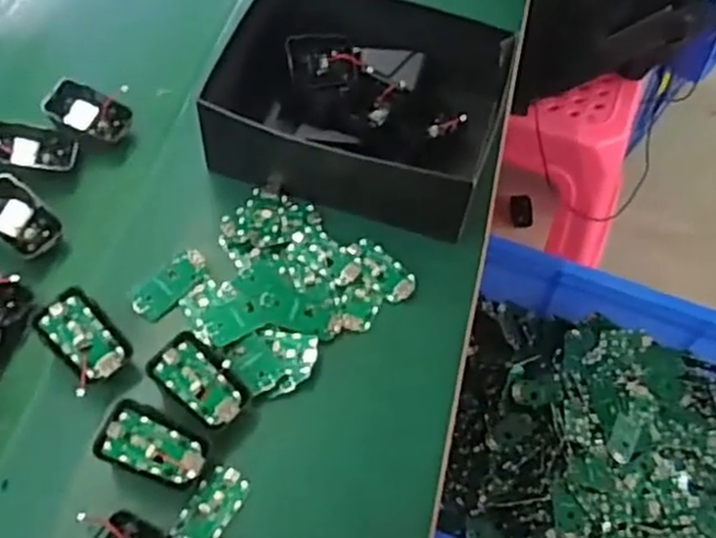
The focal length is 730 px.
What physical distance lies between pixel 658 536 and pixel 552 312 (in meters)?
0.310

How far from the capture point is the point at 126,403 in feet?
1.619

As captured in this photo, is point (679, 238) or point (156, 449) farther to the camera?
point (679, 238)

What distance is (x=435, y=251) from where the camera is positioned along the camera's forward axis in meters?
0.610

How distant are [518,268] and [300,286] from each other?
458mm

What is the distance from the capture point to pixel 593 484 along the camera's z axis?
799 mm

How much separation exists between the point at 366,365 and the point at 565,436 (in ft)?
1.220

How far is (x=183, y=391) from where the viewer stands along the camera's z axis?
0.513 metres

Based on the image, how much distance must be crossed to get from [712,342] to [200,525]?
68.8 centimetres

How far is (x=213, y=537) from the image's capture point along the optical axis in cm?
48.6

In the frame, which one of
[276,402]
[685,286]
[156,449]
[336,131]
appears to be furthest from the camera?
[685,286]

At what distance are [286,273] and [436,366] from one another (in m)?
0.142

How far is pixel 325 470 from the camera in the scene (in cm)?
52.2

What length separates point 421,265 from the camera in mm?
602

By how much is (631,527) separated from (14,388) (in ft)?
2.059

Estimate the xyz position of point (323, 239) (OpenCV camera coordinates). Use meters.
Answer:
(-0.029, -0.025, 0.610)

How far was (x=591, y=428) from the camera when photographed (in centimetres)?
84.2

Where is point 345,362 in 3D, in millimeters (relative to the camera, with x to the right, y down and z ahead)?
(-10, 72, 562)

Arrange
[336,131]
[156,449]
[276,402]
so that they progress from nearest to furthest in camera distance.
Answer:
1. [156,449]
2. [276,402]
3. [336,131]

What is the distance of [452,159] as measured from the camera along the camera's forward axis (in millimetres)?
668

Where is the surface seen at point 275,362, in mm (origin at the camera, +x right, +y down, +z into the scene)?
(-61, 69, 544)

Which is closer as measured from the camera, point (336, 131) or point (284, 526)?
point (284, 526)

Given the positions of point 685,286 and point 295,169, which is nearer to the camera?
point 295,169
